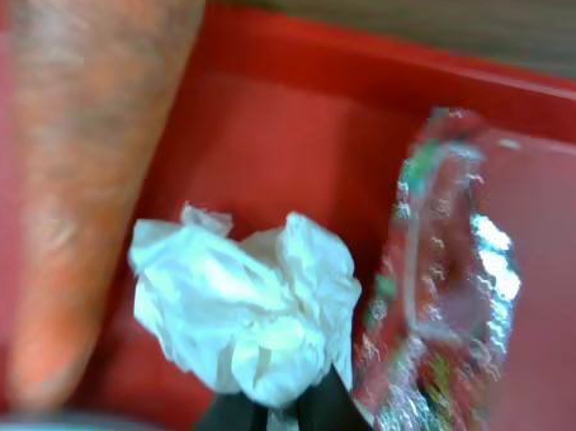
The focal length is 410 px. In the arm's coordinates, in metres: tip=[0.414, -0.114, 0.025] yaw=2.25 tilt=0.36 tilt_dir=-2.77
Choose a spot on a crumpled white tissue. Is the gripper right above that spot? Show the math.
Crumpled white tissue: at (244, 306)
Going straight down, the gripper lands at: (273, 304)
Offset right in the picture ≈ -0.009 m
Offset up in the picture ≈ 0.014 m
Picture right, in the arm's axes = (cos(yaw), sin(yaw)) = (cos(2.25), sin(2.25)) = (-0.628, 0.778)
Picture up, in the arm's axes = (-sin(yaw), cos(yaw)) = (-0.778, -0.628)
Move = offset right * picture right + offset up * picture up = -0.009 * (-0.628, 0.778) + 0.014 * (-0.778, -0.628) = (-0.005, -0.016) m
Goal = tip + move = (0.414, -0.114) + (-0.005, -0.016) = (0.409, -0.130) m
Length of the move = sqrt((-0.005)^2 + (-0.016)^2) = 0.017 m
Lined up (within 0.02 m)? 0.017 < 0.02, so yes
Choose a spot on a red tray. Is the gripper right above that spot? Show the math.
Red tray: at (300, 52)
Going straight down, the gripper lands at: (273, 304)
Offset right in the picture ≈ 0.005 m
Offset up in the picture ≈ 0.072 m
Picture right, in the arm's axes = (cos(yaw), sin(yaw)) = (cos(2.25), sin(2.25)) = (-0.628, 0.778)
Picture up, in the arm's axes = (-sin(yaw), cos(yaw)) = (-0.778, -0.628)
Move = offset right * picture right + offset up * picture up = 0.005 * (-0.628, 0.778) + 0.072 * (-0.778, -0.628) = (-0.059, -0.041) m
Goal = tip + move = (0.414, -0.114) + (-0.059, -0.041) = (0.355, -0.155) m
Length of the move = sqrt((-0.059)^2 + (-0.041)^2) = 0.072 m
Lined up (within 0.02 m)? 0.072 >= 0.02, so no
